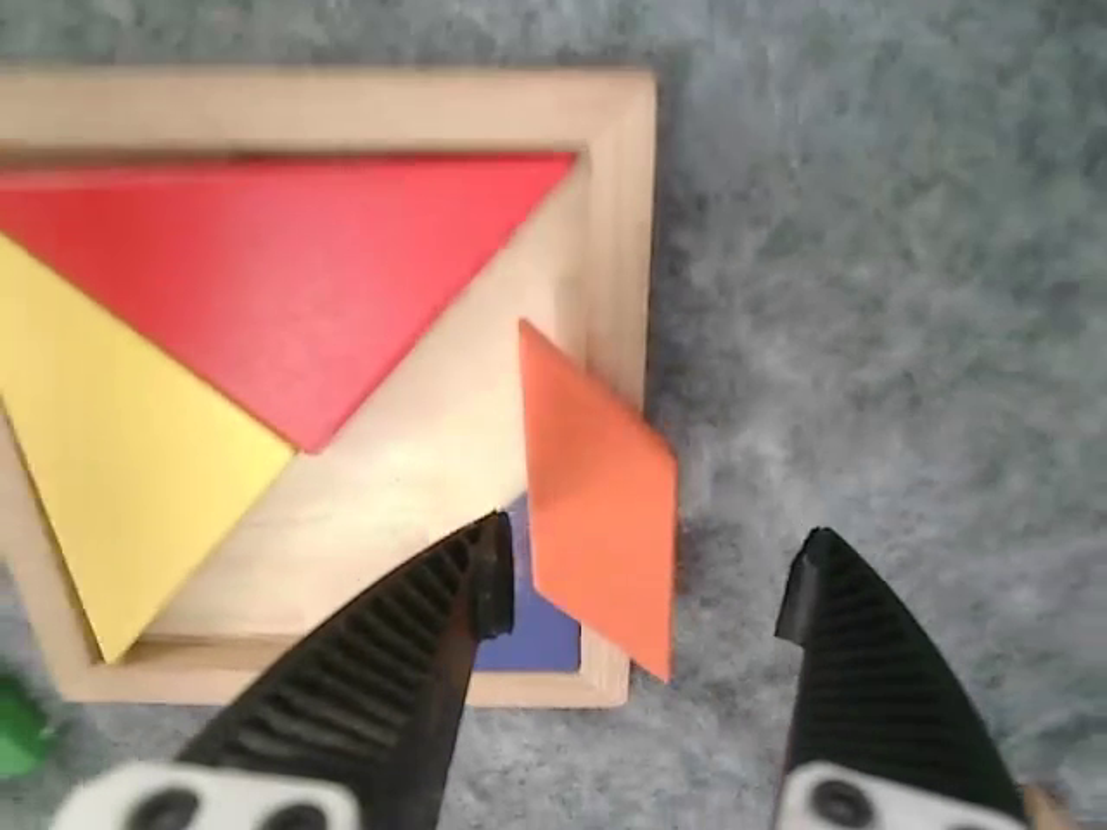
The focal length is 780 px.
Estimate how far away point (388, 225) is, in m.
0.128
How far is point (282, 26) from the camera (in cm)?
12.6
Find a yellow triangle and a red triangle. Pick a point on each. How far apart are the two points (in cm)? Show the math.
Yellow triangle: pixel (147, 466), depth ≈ 14.6 cm
Red triangle: pixel (289, 280), depth ≈ 13.2 cm
Difference across the image ≈ 4.4 cm
Depth difference = 14.6 − 13.2 = 1.4 cm
Straight-line distance = √(difference across the image² + depth difference²) = √(4.4² + 1.4²) = 4.6 cm
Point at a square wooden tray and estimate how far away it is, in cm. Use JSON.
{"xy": [571, 275], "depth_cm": 13.9}
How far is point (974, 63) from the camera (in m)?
0.124
